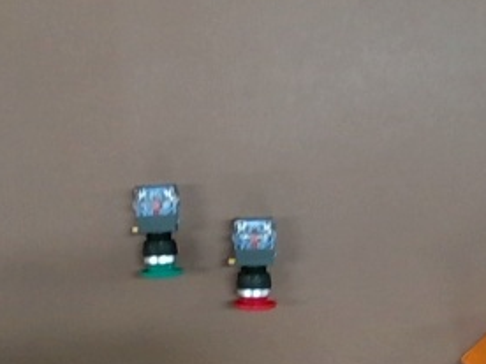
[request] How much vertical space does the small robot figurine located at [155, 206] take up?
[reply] ~2.6 cm
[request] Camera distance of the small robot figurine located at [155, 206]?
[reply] ~57.0 cm
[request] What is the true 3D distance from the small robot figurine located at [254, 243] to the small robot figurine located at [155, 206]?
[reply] ~8.8 cm
